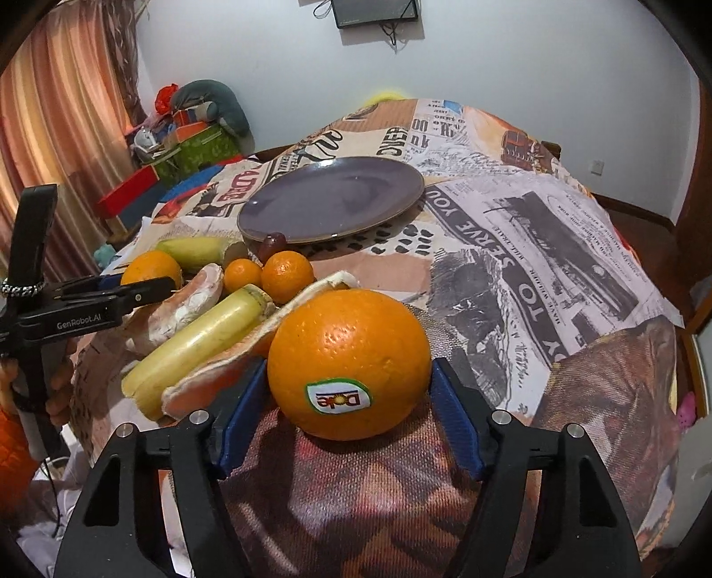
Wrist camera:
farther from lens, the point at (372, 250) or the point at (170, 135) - The point at (170, 135).
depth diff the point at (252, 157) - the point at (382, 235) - 743 mm.
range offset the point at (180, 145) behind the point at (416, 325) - 1050 mm.
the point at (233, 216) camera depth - 291 mm.
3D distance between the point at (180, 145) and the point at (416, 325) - 1649 mm.
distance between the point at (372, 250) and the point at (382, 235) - 20 mm.
